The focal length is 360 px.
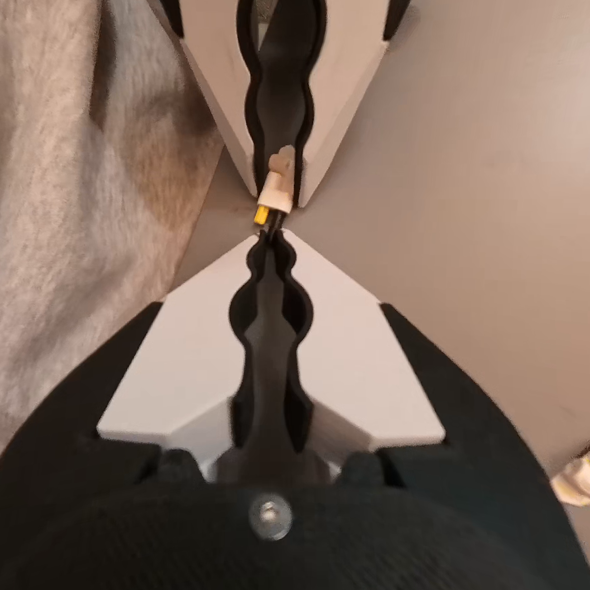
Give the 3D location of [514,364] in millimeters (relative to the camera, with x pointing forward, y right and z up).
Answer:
(129, 72, -22)

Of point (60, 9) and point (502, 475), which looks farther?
point (60, 9)

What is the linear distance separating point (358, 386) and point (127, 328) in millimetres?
54

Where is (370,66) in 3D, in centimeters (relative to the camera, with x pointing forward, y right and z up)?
(11.5, 2.4, 7.5)

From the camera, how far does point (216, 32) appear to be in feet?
0.359

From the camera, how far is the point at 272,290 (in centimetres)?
15.6

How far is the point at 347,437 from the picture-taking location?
7.0 centimetres

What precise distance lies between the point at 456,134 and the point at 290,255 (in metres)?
0.084

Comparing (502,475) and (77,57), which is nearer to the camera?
(502,475)

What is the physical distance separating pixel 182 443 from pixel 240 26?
0.124 m

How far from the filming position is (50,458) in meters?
0.060

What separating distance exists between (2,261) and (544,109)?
0.213 meters

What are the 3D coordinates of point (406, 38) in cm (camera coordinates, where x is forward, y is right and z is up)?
(14.8, 4.6, 10.8)

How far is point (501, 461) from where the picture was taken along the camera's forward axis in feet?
0.214

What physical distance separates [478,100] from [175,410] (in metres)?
0.150

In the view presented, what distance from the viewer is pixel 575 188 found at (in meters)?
0.128

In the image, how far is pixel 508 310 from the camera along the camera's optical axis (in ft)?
0.430

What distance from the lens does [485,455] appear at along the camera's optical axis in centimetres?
6.6

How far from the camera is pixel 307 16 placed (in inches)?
6.35

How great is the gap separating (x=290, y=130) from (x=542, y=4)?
0.344 feet
